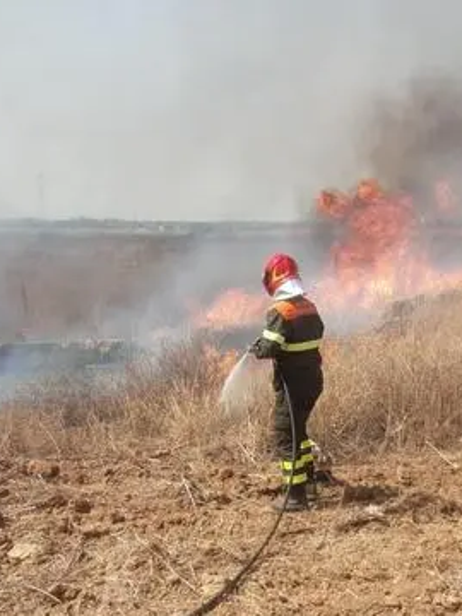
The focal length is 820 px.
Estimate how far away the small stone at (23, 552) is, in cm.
430.5
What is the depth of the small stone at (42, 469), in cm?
559.0
